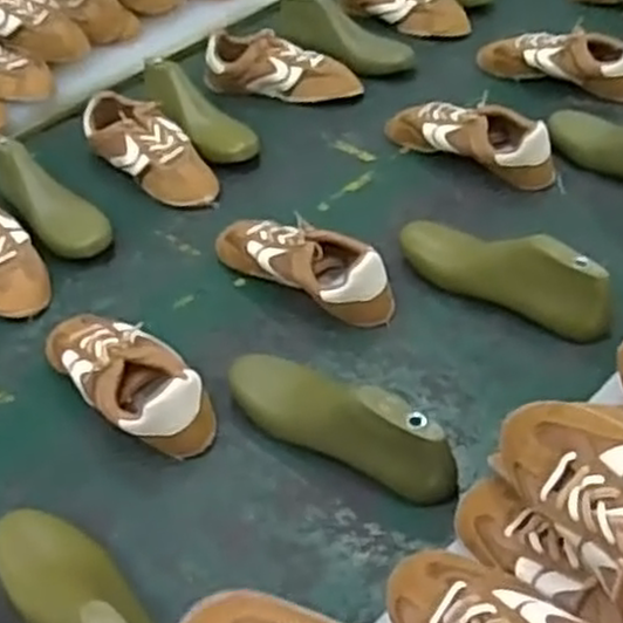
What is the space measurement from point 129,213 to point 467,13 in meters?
0.647

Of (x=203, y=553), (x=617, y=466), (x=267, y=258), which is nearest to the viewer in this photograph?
(x=617, y=466)

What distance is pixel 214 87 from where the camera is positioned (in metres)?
1.282

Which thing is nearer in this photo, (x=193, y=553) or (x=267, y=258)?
(x=193, y=553)

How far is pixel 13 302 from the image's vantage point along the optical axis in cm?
95.1

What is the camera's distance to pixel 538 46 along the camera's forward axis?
1187 mm

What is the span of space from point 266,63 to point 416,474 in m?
0.716

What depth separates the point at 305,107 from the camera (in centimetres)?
123.8

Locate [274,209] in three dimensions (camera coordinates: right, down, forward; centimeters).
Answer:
(-4.5, -12.4, 105.0)

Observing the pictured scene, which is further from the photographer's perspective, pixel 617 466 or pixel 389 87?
pixel 389 87

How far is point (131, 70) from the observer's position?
1.319 m

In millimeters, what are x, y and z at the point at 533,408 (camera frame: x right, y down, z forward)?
(153, 67, 592)

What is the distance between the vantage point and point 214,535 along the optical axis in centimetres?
73.1

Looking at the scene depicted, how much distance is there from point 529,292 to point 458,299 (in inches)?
3.47

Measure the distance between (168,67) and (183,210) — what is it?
228 mm

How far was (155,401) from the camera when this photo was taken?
0.762 m

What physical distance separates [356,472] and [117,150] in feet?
1.915

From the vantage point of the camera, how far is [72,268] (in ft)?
3.292

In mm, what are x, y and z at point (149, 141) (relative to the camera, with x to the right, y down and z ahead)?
(-204, -214, 1095)

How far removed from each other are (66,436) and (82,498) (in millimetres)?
79

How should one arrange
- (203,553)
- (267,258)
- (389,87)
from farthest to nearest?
(389,87)
(267,258)
(203,553)

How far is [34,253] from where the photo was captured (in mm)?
991

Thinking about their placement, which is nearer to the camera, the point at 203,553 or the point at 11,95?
the point at 203,553
